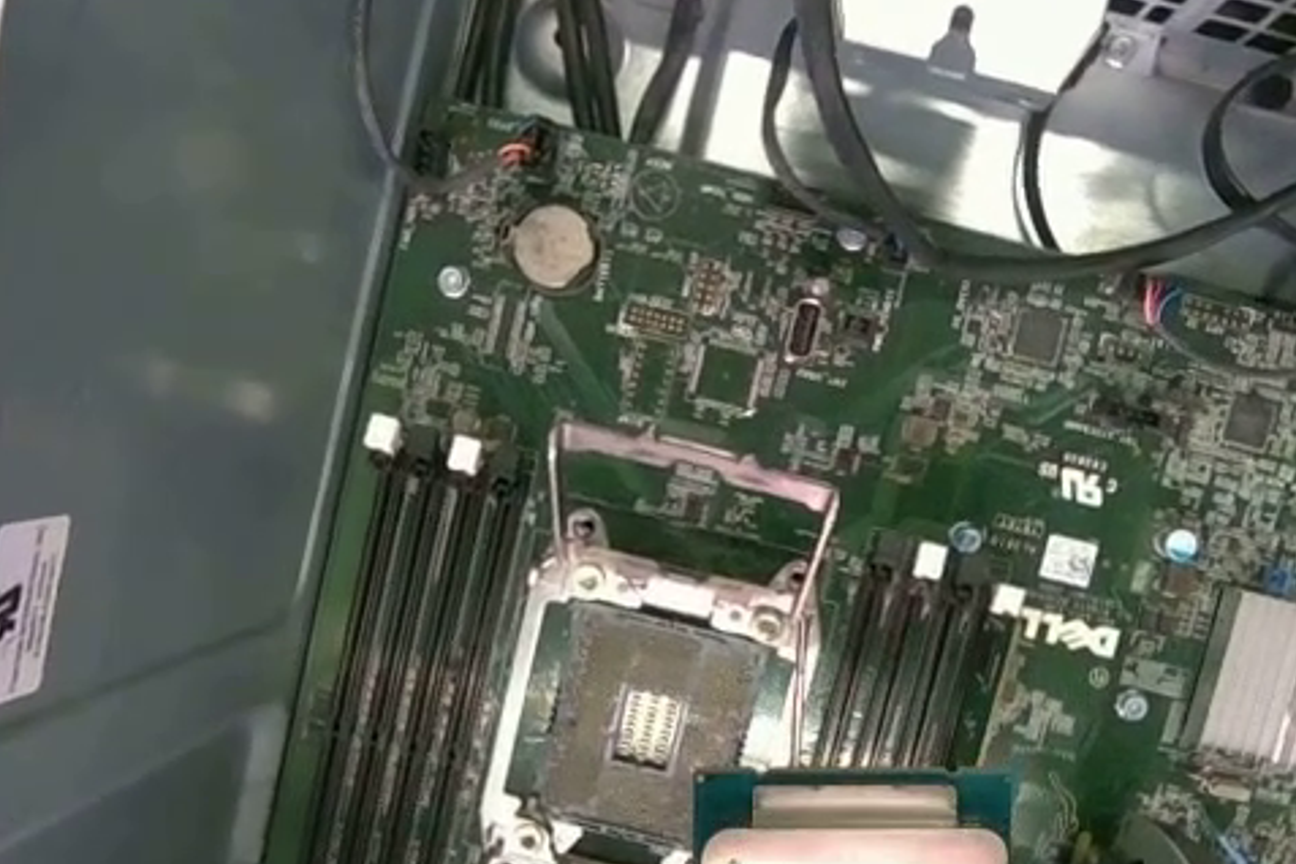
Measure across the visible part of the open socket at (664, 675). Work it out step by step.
Real span ≈ 7.6 cm
Edges: (512, 647), (801, 702)
Span in the image = √((801 - 512)² + (702 - 647)²) = 294 px
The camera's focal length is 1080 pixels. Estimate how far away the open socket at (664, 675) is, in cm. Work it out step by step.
Depth = focal length · real span / span in the image = 1080 · 7.6 / 294 = 27.9 cm
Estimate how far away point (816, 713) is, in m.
0.28
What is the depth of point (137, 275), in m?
0.17
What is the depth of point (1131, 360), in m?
0.28
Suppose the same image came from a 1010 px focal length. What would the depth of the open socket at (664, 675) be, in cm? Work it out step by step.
Depth = focal length · real span / span in the image = 1010 · 7.6 / 294 = 26.1 cm
